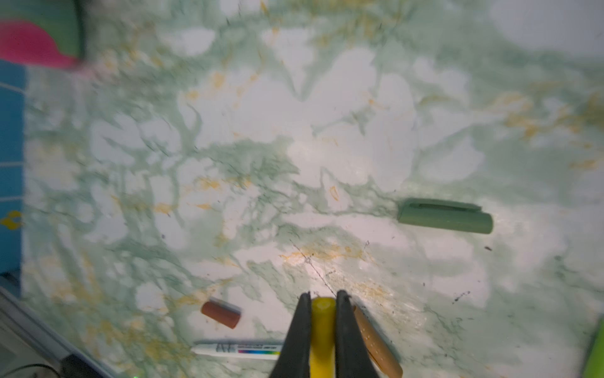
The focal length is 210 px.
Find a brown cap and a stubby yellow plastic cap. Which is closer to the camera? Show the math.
Brown cap: pixel (220, 314), depth ≈ 20.8 cm
Stubby yellow plastic cap: pixel (322, 327), depth ≈ 8.0 cm
Compare the depths: 8.0 < 20.8
Closer: stubby yellow plastic cap
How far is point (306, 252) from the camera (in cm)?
18.5
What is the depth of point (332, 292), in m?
0.182
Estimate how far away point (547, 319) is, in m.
0.139
